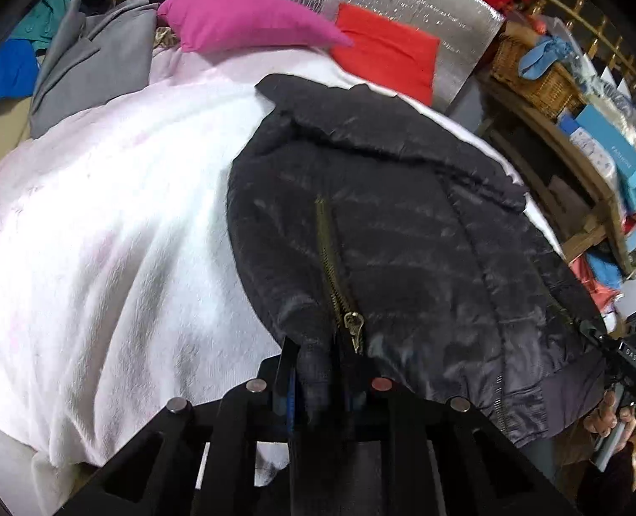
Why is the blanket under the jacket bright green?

It isn't green; it's white.

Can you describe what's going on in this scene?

A dark quilted jacket lies spread out on a bed covered with a fluffy white blanket, with a gripper reaching in from the bottom edge. Bright pink and red cushions sit at the far side of the bed. On the right there is a wooden shelf crowded with a basket and assorted items, and a person's hand is holding a dark device.

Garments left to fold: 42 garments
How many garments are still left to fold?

There are 42 garments left to fold.

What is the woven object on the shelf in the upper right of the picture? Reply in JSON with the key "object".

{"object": "wicker basket"}

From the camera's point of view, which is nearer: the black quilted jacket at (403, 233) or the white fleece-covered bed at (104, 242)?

The white fleece-covered bed.

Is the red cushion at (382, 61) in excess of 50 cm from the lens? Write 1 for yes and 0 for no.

1

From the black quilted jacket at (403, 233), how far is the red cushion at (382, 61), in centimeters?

73.1 cm.

